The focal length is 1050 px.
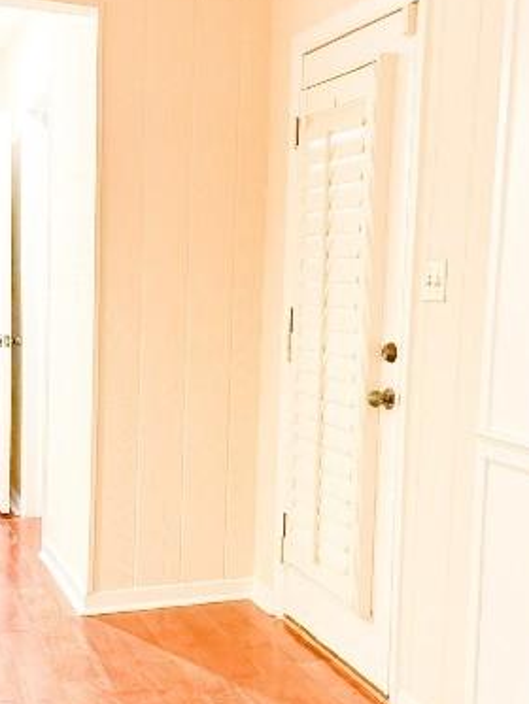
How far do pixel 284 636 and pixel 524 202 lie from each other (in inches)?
75.0

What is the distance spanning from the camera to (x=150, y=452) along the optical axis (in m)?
3.93

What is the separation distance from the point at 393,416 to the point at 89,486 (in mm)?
1306

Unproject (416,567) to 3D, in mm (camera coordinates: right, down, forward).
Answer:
(433, 613, 2962)

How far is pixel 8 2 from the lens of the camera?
367 centimetres

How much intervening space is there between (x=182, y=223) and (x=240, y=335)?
477 millimetres

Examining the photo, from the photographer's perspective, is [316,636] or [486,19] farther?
[316,636]

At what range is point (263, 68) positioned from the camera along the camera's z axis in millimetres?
3985

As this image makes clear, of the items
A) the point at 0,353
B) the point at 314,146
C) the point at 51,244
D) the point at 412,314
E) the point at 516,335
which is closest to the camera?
the point at 516,335

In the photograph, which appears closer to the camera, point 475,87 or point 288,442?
point 475,87

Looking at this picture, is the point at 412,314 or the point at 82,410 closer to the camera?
the point at 412,314

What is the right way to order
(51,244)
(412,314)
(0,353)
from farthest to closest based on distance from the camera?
1. (0,353)
2. (51,244)
3. (412,314)

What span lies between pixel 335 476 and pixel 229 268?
3.22ft

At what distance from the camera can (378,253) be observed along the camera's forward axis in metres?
3.12

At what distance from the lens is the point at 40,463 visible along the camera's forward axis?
525 centimetres

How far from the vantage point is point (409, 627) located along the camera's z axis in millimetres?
3000

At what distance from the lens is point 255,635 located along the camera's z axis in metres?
3.72

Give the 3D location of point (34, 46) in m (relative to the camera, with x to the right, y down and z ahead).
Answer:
(-1.06, -1.41, 4.95)

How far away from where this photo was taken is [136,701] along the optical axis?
10.2ft

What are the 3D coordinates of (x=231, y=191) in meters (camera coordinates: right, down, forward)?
(-0.12, -0.60, 3.97)

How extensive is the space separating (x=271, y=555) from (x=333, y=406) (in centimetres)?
81

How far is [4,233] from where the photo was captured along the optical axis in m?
5.37

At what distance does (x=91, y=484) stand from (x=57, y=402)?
708 millimetres
